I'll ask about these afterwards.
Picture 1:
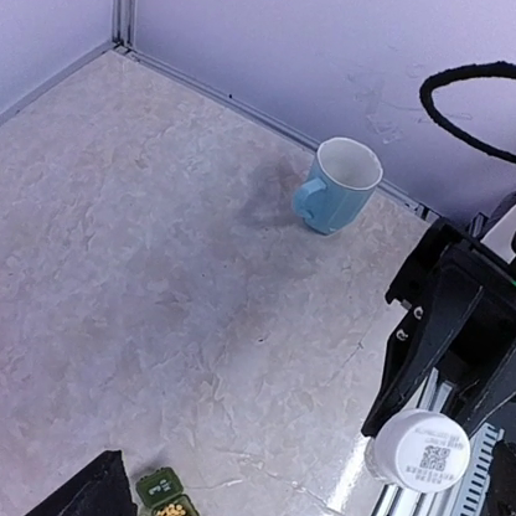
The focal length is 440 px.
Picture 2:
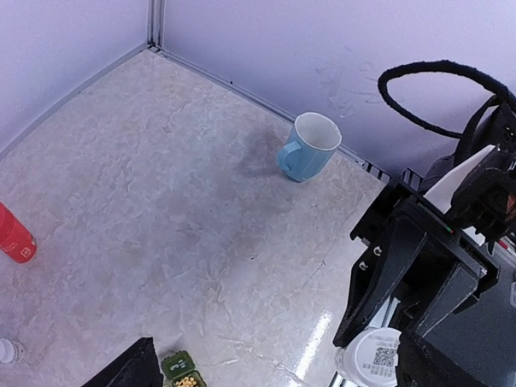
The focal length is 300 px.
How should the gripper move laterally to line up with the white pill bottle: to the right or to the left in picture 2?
right
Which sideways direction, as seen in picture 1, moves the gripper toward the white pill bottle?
right
